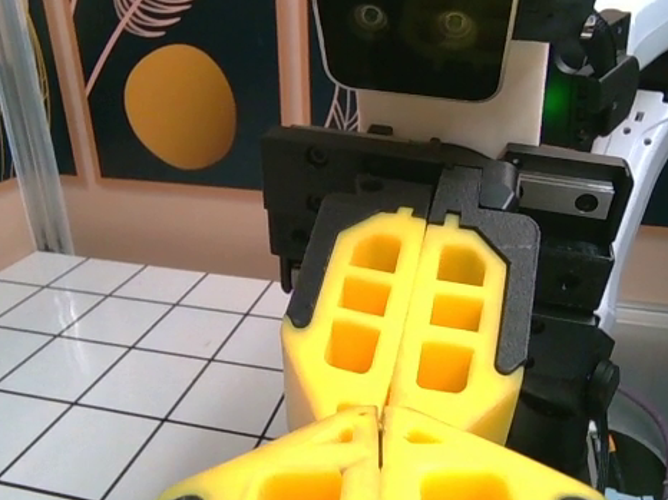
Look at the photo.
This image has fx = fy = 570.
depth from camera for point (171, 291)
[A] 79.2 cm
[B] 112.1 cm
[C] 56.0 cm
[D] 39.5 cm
A
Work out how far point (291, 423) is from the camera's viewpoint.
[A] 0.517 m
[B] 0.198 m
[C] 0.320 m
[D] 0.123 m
D
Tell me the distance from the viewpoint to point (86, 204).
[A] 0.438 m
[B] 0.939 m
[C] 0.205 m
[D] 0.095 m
B
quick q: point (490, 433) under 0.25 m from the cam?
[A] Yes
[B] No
A
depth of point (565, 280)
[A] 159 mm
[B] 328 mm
A
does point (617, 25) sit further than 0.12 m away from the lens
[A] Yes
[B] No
A
